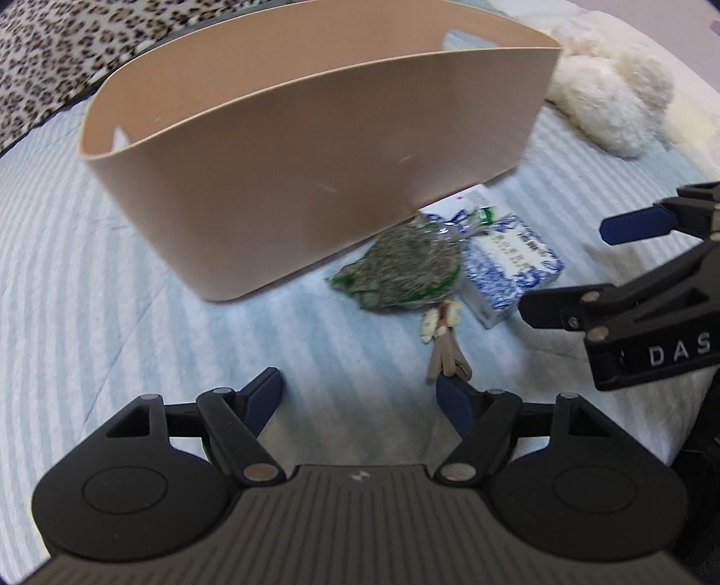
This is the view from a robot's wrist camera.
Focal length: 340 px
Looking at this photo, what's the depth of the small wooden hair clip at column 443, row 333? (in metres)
About 0.162 metres.
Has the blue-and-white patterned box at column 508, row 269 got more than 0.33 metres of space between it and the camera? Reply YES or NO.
NO.
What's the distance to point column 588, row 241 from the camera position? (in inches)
About 8.2 inches.
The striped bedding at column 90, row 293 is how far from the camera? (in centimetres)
About 17.6 centimetres.
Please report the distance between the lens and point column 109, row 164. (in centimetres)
About 8.3 centimetres.
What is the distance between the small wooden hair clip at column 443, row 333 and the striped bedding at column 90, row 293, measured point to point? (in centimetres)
About 22.8 centimetres.
